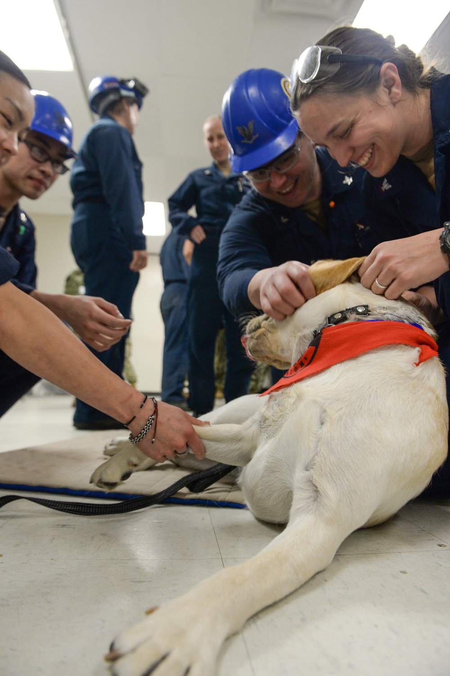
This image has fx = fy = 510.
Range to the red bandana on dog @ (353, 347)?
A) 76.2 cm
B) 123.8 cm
A

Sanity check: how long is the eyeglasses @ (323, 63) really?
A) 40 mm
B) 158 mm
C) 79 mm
B

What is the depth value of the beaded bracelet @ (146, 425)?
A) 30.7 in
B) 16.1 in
A

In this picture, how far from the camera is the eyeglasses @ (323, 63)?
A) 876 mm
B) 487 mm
A

